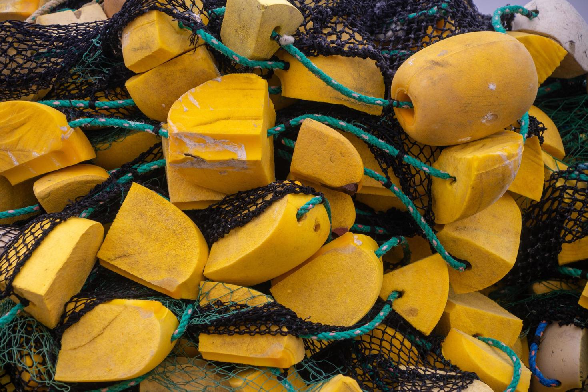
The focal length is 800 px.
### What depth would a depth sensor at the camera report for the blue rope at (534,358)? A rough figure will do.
roughly 0.93 m

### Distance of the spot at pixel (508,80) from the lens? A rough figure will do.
roughly 0.81 m

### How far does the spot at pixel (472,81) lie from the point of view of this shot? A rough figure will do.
roughly 0.81 m

